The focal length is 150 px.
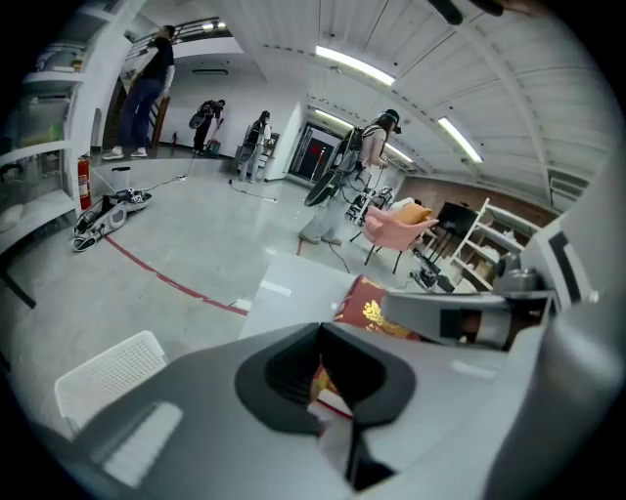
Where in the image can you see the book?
(377, 311)

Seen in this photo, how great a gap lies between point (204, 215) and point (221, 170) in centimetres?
254.2

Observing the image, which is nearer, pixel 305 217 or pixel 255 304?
pixel 255 304

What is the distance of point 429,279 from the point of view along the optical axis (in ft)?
6.28

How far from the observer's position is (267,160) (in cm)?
324.3

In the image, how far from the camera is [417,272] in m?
1.98

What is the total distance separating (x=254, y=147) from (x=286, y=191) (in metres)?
1.23

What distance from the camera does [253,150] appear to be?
8.553 ft

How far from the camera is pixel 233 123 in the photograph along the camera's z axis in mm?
2770

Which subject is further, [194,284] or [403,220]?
[403,220]

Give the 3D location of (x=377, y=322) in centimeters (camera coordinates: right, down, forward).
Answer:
(9.9, 12.6, 22.5)

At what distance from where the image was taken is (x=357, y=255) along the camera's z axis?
5.857 ft

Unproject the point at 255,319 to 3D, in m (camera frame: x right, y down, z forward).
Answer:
(-0.093, 0.106, 0.199)

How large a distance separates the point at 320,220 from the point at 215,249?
983 millimetres

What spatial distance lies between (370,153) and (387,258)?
163.2 cm

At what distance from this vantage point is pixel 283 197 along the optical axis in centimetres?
276.0

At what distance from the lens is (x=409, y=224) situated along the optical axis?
155.2 cm

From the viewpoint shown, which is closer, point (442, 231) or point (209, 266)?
point (209, 266)
